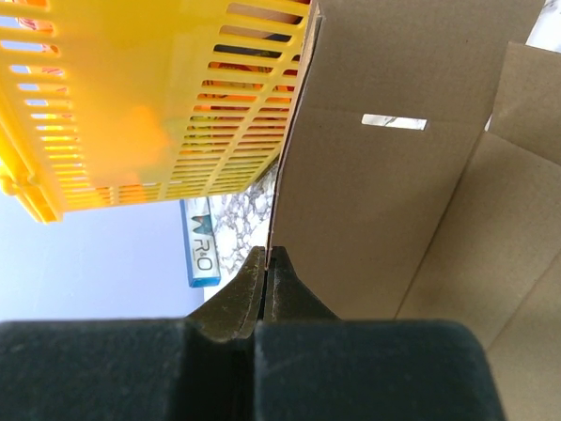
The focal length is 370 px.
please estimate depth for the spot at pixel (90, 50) approx. 7.2 inches
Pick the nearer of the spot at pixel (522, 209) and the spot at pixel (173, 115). the spot at pixel (522, 209)
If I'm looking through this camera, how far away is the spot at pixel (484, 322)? approx. 6.7 inches
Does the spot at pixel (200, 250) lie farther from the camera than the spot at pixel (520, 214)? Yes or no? yes
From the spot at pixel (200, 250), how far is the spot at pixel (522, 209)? approx. 22.4 inches
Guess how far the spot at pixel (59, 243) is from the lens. approx. 28.5 inches
